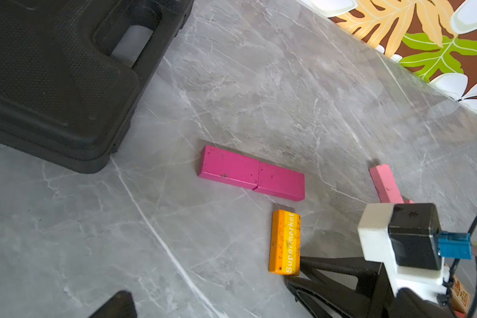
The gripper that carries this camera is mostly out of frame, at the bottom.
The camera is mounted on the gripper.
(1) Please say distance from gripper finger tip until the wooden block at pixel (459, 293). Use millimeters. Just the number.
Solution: 412
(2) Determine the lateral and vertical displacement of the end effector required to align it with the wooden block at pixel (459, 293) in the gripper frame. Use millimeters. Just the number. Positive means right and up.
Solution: [278, -240]
